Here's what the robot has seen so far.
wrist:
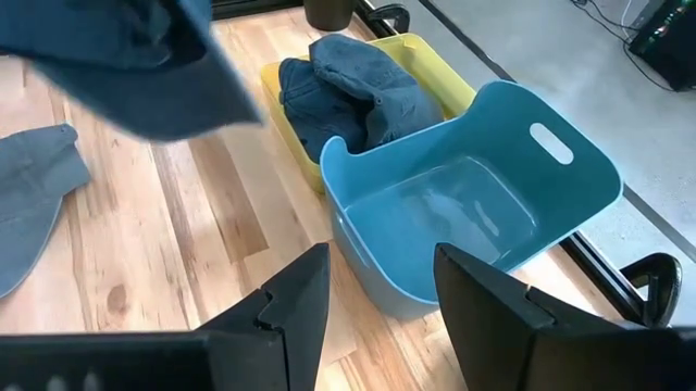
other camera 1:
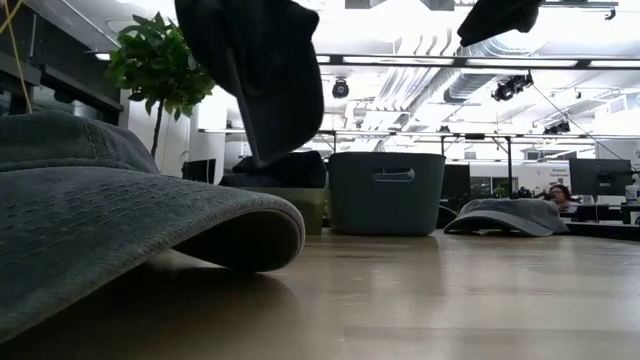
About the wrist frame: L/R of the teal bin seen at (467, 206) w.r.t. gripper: right
